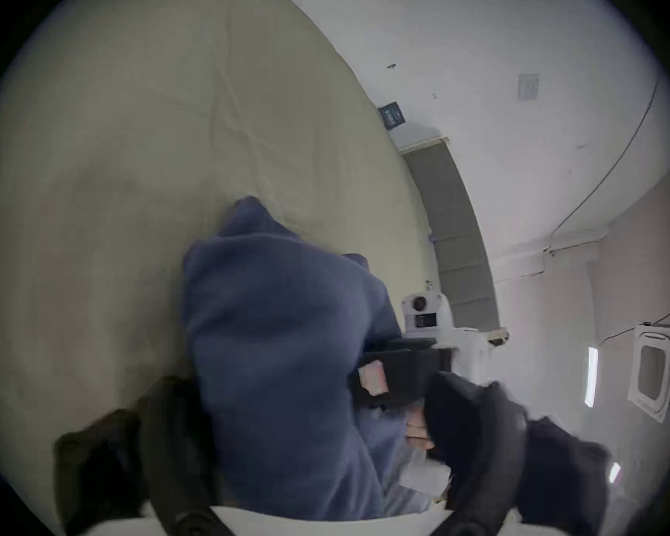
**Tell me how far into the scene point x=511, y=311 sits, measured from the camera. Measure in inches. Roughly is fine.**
125 inches

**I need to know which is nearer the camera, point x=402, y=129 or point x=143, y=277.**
point x=143, y=277

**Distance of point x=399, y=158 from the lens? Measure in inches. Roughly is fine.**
38 inches

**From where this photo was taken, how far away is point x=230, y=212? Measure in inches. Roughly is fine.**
4 inches

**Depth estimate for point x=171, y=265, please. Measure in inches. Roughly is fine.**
3 inches

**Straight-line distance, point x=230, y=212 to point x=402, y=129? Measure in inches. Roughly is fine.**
55 inches

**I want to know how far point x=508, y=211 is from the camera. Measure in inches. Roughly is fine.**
85 inches

